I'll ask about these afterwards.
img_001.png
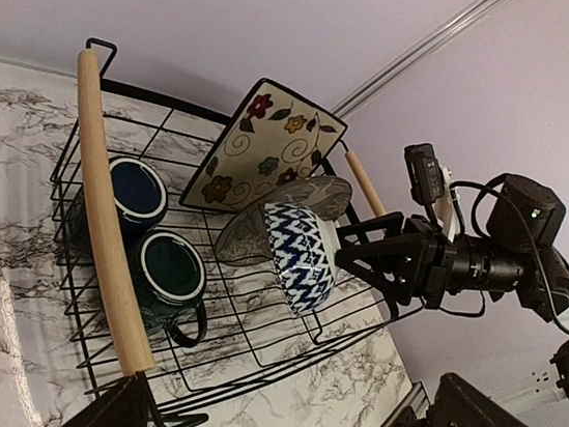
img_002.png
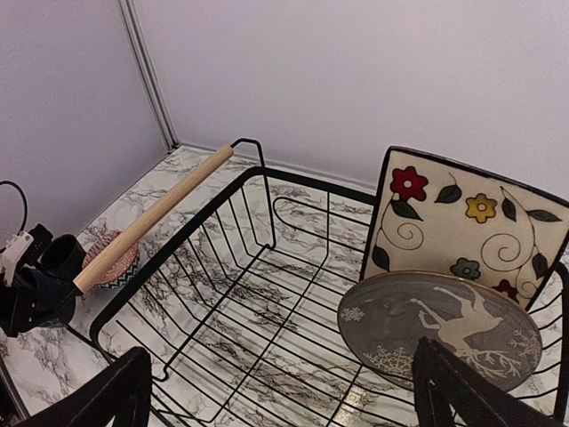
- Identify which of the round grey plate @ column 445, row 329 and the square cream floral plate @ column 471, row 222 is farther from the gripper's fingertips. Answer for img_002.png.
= square cream floral plate
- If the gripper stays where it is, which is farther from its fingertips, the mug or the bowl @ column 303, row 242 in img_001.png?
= mug
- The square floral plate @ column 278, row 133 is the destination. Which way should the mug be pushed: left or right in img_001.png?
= right
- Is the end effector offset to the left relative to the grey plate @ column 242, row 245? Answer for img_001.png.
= No.
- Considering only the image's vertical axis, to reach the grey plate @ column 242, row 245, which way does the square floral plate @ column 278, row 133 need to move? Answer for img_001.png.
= down
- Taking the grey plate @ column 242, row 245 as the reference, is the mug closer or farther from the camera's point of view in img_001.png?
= closer
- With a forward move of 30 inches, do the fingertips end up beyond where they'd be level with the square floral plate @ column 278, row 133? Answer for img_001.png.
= Yes.
